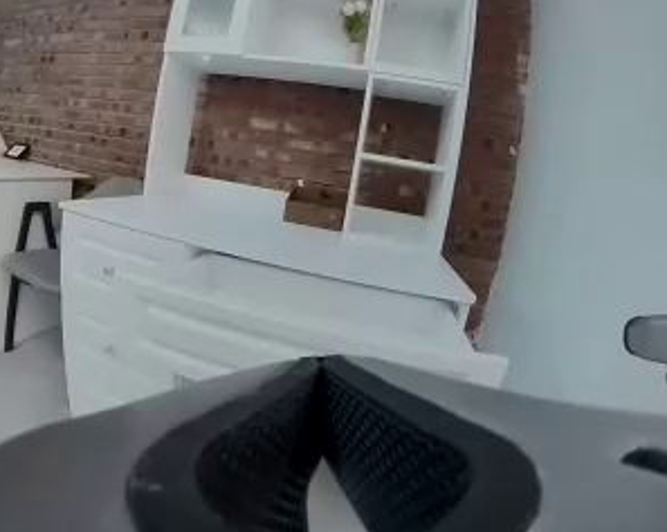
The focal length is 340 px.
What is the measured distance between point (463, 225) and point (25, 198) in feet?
5.74

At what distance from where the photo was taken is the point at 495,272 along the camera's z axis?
1.30m

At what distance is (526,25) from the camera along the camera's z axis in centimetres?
102.8

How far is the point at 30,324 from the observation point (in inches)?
48.24

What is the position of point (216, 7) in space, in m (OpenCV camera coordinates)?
(-0.378, -0.822, 0.852)

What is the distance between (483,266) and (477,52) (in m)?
0.83

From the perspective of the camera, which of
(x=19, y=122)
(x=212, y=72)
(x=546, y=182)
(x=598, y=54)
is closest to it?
(x=598, y=54)

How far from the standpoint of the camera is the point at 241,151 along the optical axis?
1.28 metres

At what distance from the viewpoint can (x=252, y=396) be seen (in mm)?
90

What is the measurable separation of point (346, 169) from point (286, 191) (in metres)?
0.26

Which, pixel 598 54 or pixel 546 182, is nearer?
pixel 598 54

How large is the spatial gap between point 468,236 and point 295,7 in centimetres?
111.0

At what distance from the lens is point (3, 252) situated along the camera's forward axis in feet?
3.31

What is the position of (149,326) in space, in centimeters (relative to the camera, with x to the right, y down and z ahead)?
(-28.6, 10.5, 50.1)

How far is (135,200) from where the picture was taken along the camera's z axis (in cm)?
94.9

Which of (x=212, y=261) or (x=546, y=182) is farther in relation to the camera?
(x=546, y=182)

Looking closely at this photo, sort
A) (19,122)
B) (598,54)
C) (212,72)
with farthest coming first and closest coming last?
(19,122), (212,72), (598,54)

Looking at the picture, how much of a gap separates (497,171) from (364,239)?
2.065 feet

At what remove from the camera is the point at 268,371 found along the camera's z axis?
0.11 metres

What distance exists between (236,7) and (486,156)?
40.79 inches

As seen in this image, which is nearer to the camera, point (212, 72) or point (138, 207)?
point (138, 207)

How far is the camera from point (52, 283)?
94.3 centimetres

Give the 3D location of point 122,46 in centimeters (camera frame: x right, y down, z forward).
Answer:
(-100.2, -99.7, 120.0)
